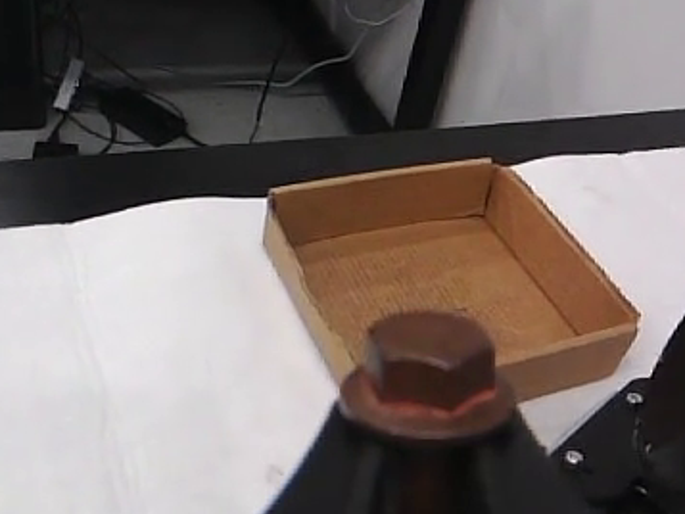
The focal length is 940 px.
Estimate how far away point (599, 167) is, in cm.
68.9
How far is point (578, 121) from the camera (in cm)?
73.9
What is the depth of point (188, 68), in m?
2.004
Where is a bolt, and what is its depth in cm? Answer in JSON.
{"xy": [426, 363], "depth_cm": 10.2}
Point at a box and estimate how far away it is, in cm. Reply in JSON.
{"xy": [576, 346], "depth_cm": 47.7}
